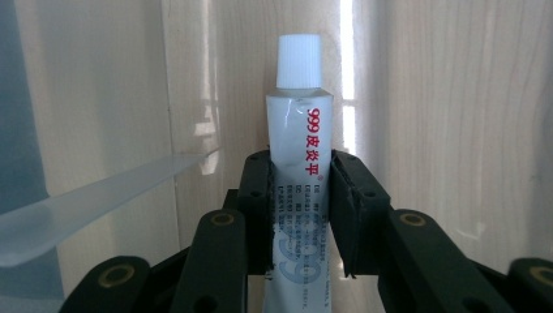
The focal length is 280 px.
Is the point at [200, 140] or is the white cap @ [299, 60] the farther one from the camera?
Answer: the point at [200, 140]
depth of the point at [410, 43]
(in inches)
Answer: ~4.6 inches
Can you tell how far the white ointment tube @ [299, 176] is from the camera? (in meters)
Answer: ~0.087 meters
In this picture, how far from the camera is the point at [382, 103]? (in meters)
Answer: ~0.122 meters
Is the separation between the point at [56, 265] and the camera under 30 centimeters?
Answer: yes
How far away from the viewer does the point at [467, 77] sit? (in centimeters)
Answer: ~12.0 centimeters
